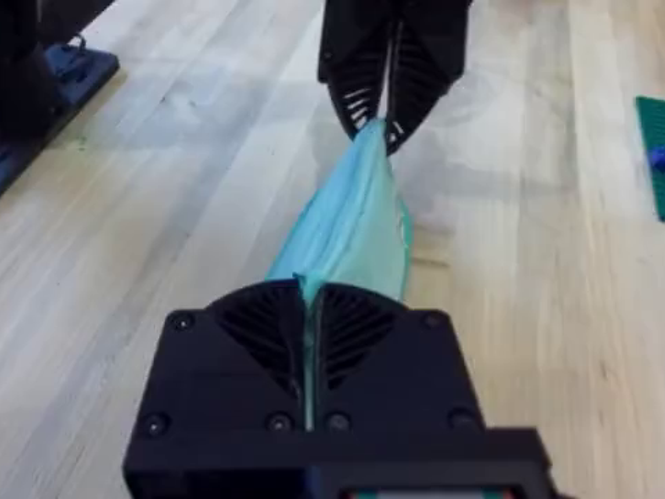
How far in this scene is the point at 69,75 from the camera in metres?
0.45

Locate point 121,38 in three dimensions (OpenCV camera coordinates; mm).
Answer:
(-218, -219, 509)

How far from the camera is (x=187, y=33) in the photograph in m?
0.52

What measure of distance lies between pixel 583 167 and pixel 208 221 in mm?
314

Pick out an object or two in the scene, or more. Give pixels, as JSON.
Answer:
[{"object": "bag", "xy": [347, 228]}]

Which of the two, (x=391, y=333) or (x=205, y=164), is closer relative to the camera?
(x=391, y=333)

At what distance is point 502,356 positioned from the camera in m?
0.32

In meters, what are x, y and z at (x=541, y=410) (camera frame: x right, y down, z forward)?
(0.121, 0.094, 0.304)

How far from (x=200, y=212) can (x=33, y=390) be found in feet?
0.52

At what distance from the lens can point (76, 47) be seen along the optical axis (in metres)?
0.47

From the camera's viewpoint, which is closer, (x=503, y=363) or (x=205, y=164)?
(x=503, y=363)

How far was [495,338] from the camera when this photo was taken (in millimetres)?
330

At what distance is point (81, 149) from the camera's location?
0.41 m

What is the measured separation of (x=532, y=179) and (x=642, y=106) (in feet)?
0.54

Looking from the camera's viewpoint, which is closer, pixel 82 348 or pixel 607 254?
pixel 82 348

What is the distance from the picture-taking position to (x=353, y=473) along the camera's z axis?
3.81 inches

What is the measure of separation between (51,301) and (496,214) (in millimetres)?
323

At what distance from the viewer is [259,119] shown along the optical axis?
446 mm
